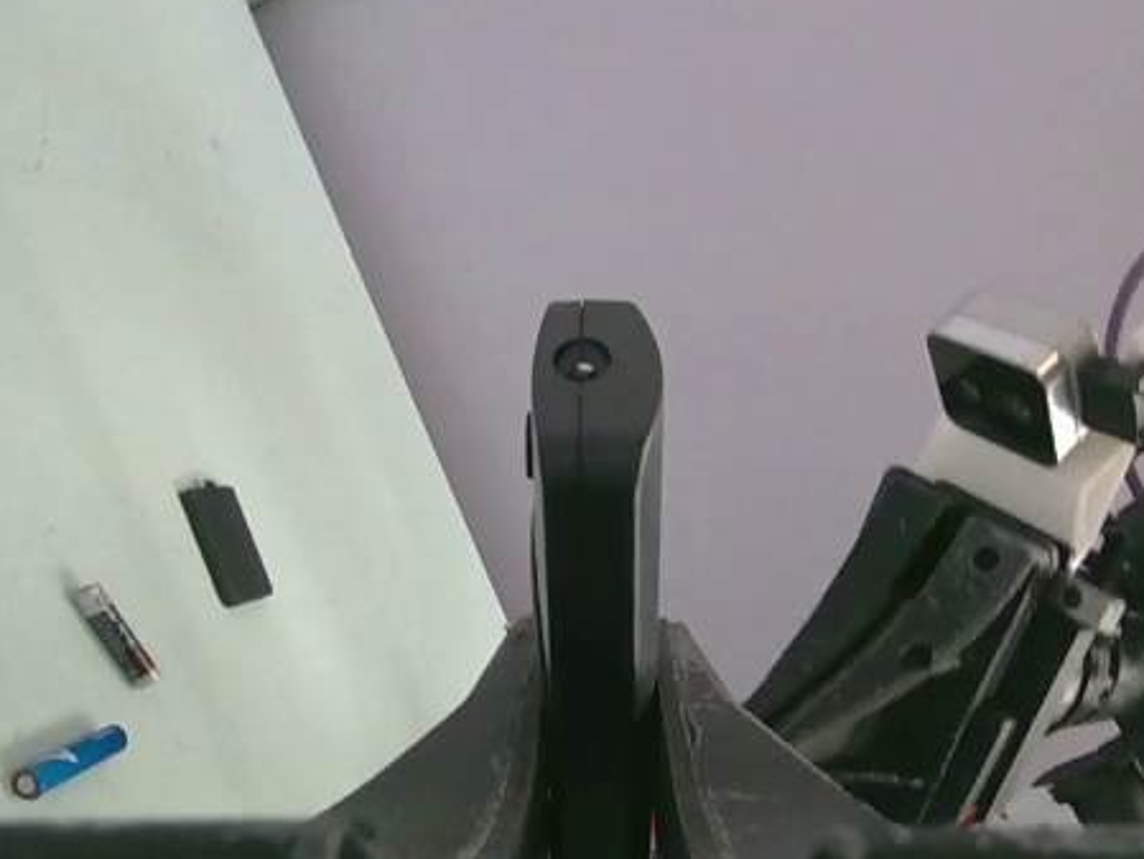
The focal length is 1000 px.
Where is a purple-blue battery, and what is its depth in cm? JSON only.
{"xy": [57, 768], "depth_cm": 31.2}
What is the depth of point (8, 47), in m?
0.456
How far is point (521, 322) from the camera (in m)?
0.848
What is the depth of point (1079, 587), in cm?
27.6
